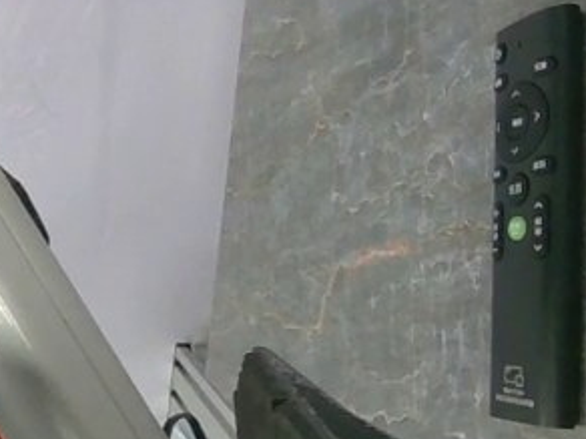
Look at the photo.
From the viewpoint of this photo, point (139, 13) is 28.9 inches away.
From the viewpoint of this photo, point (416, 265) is 17.2 inches away.
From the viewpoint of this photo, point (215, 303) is 28.0 inches away.
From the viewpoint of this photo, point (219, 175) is 30.8 inches away.
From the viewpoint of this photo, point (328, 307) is 20.5 inches away.
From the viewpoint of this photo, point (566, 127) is 13.2 inches away.
